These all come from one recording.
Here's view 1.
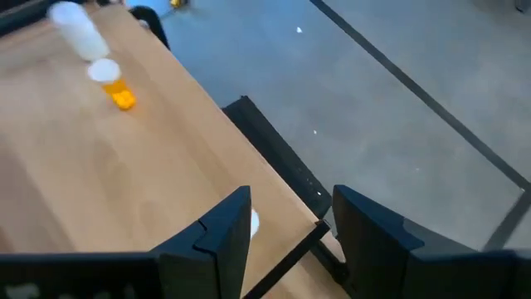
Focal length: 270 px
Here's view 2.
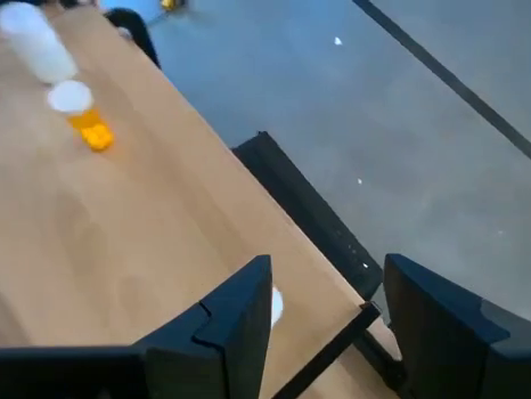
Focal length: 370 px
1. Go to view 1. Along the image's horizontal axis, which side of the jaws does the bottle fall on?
left
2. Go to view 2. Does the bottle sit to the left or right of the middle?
left
